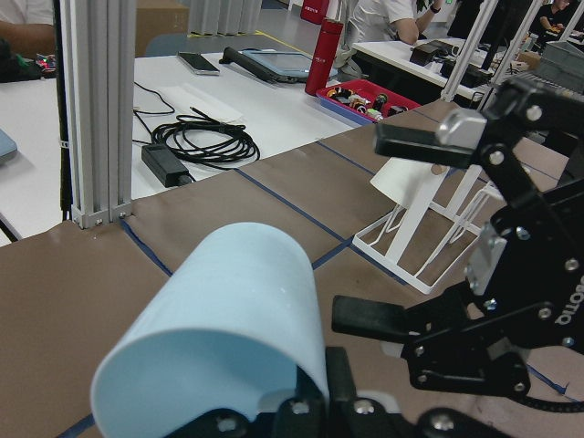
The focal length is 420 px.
i need the depth for the point at x=297, y=122
[a] 0.325 m [b] 0.610 m [c] 0.173 m [d] 1.144 m
[d]
From where this photo was taken, how far away is the point at x=561, y=198?
[a] 0.277 m [b] 0.175 m [c] 0.110 m
[b]
What's the camera depth reading for the point at x=445, y=356?
[a] 0.209 m [b] 0.126 m
[a]
Identify the one closer to the camera: the point at x=138, y=325 or the point at x=57, y=259.
[a] the point at x=138, y=325 [b] the point at x=57, y=259
[a]
Which is the more faraway one, the point at x=533, y=279 or the point at x=313, y=202?
[a] the point at x=313, y=202 [b] the point at x=533, y=279
[a]
